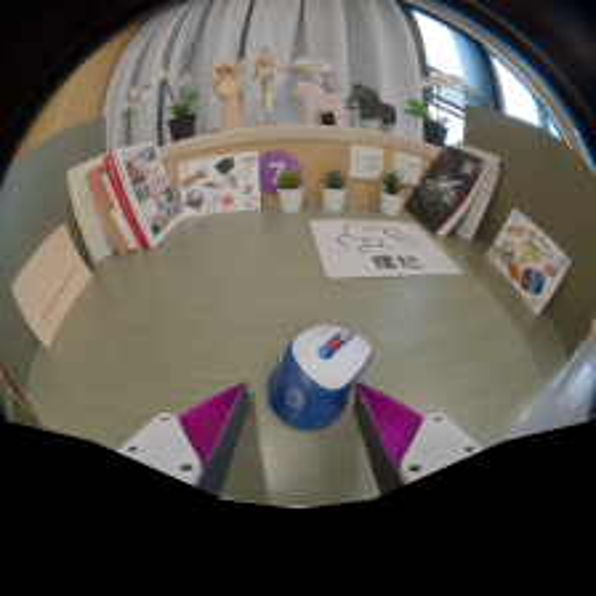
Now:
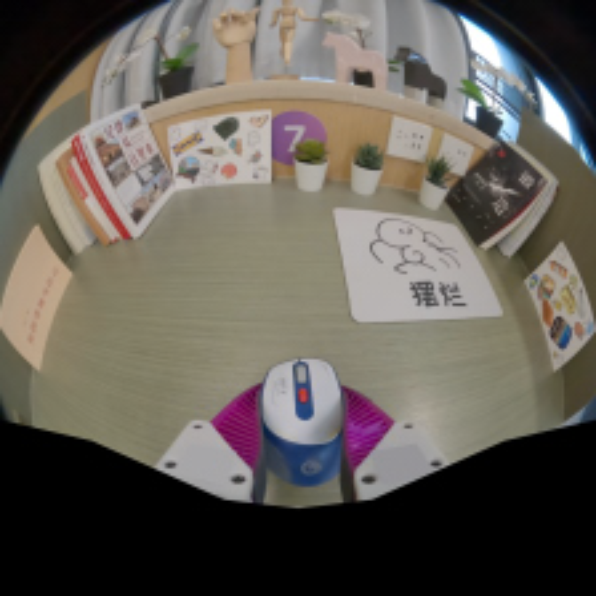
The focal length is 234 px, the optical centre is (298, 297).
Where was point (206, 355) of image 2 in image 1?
[215, 305]
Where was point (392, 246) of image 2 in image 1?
[356, 237]
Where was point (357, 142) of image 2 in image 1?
[325, 170]
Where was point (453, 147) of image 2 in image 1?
[405, 162]
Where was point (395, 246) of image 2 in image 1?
[358, 237]
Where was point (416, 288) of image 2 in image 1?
[377, 259]
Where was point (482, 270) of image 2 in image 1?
[439, 248]
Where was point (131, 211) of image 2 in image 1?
[151, 225]
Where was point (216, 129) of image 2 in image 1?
[217, 166]
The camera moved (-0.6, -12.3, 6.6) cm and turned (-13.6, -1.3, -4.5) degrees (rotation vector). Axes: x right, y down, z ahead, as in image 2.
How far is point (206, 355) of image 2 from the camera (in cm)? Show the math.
In image 1: (215, 305)
Lens distortion: too large to triangulate
Depth ≈ 21.5 cm
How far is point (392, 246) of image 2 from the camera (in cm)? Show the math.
In image 1: (356, 237)
Lens distortion: too large to triangulate
Depth ≈ 31.3 cm
